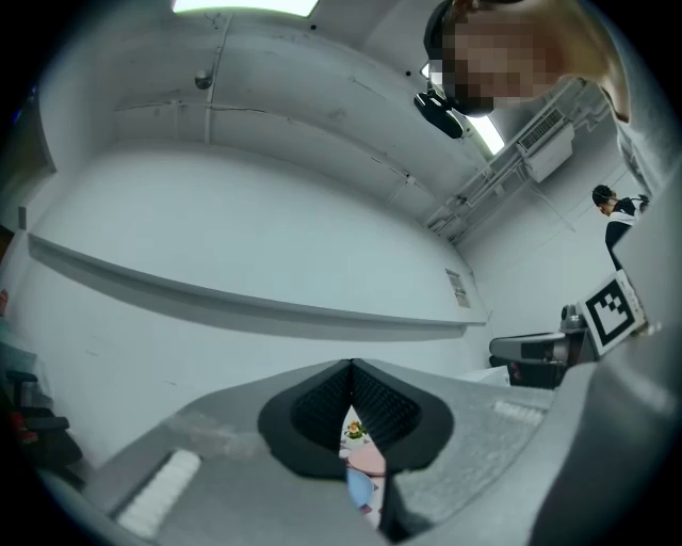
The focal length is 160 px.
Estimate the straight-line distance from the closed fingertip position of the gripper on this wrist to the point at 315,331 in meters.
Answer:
0.924

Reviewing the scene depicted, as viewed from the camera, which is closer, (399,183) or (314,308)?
(314,308)

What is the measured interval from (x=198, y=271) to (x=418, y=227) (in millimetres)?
2484

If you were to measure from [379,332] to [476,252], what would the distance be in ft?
8.065

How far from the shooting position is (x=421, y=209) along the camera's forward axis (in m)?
2.119

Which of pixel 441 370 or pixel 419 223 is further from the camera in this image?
pixel 419 223

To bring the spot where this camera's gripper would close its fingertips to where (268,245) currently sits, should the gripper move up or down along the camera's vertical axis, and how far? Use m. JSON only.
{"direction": "up", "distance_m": 0.242}

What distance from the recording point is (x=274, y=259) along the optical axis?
2.949ft

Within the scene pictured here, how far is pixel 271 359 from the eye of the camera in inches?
30.13

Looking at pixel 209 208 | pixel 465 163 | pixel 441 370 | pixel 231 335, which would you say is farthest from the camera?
pixel 465 163

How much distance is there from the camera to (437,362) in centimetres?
127.9

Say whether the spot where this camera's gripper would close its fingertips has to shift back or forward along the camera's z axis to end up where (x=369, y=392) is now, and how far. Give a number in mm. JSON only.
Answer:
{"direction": "back", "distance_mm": 26}

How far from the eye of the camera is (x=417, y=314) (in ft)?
4.036

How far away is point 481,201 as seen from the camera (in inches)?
76.54

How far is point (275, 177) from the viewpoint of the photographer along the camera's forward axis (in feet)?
4.296

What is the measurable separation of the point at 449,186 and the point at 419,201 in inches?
22.33

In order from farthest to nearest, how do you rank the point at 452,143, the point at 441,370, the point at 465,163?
the point at 465,163 → the point at 452,143 → the point at 441,370

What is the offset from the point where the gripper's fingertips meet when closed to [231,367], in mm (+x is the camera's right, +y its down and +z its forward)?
(-580, 409, 543)

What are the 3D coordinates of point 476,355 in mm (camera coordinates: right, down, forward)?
(1625, 975, 1523)

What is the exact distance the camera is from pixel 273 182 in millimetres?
1256

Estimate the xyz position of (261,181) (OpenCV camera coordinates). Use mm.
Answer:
(-725, -829, 1195)

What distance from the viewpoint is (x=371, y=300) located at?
42.52 inches

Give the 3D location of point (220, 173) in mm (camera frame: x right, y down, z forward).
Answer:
(-1068, -887, 1033)

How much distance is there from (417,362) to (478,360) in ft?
3.728

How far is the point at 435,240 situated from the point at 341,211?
5.371 feet

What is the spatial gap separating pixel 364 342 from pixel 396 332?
34.0 cm

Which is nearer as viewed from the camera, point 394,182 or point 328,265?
point 328,265
